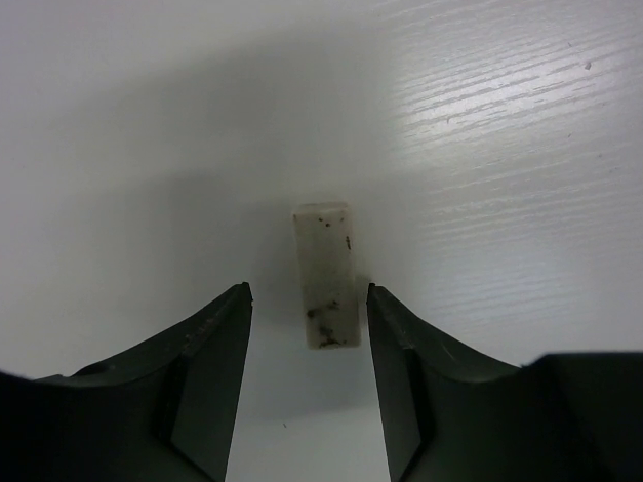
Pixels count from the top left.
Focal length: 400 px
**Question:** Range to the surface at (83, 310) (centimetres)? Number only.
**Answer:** 16.8

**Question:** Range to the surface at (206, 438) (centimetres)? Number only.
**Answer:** 9.7

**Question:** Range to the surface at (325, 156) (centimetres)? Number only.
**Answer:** 14.1

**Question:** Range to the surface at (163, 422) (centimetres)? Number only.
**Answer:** 7.3

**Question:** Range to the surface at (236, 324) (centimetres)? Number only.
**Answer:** 13.0

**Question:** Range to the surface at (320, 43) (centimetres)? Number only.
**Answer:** 13.0

